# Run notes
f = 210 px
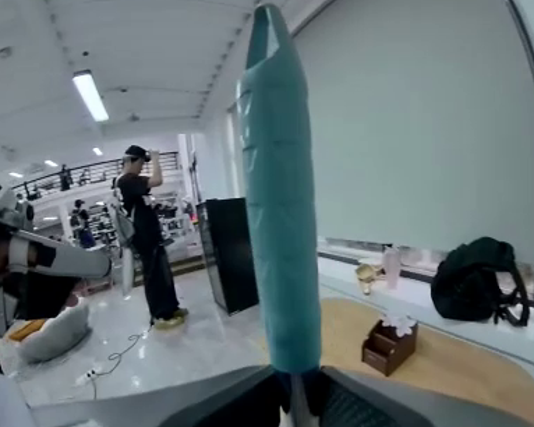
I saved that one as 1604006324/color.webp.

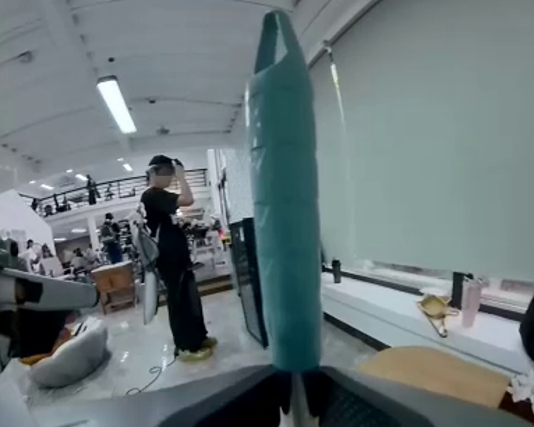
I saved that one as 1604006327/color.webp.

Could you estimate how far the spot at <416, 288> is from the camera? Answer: 3.8 ft
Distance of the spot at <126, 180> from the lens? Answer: 16.0 ft
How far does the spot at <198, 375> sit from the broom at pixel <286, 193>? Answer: 5.7 ft
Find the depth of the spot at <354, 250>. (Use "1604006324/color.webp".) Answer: 5.8 ft
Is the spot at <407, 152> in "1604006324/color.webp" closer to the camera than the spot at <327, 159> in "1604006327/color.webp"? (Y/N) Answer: Y
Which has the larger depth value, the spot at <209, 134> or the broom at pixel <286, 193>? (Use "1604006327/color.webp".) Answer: the spot at <209, 134>
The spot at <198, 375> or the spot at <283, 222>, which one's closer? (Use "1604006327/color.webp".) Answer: the spot at <283, 222>
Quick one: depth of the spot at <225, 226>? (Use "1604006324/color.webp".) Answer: 6.1 ft
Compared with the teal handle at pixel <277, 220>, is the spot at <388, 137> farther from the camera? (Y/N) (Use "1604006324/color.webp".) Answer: Y
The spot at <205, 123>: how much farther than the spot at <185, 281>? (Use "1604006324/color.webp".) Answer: 3.0 ft
